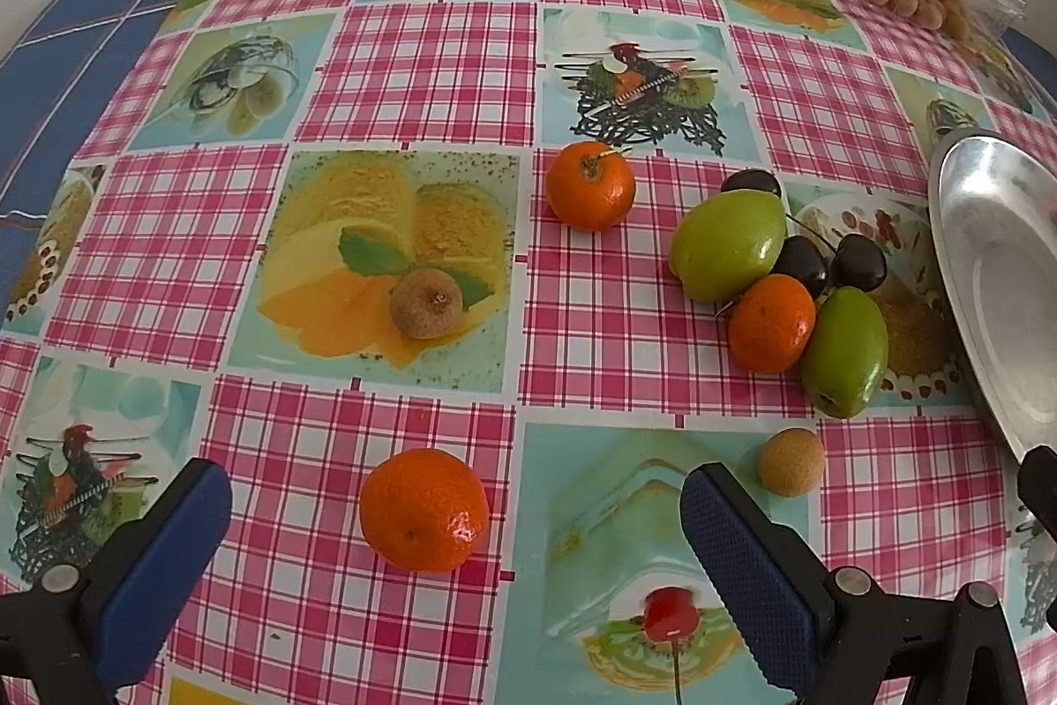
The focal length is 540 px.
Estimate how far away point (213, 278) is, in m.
0.232
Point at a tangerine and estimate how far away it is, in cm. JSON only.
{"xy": [424, 513], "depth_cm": 14.8}
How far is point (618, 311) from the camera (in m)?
0.205
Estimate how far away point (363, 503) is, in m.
0.158
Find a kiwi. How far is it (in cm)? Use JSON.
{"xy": [424, 305], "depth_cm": 19.1}
